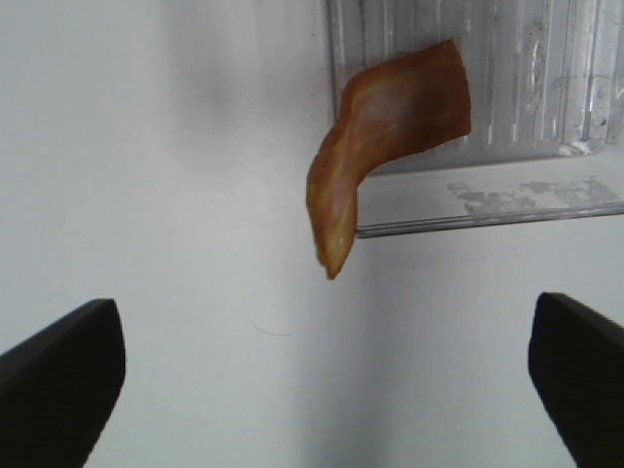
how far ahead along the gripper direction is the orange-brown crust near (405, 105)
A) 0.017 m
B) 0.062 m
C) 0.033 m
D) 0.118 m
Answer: D
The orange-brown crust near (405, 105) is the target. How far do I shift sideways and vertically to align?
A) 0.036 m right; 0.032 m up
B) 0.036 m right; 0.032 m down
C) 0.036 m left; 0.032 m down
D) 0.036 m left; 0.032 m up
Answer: A
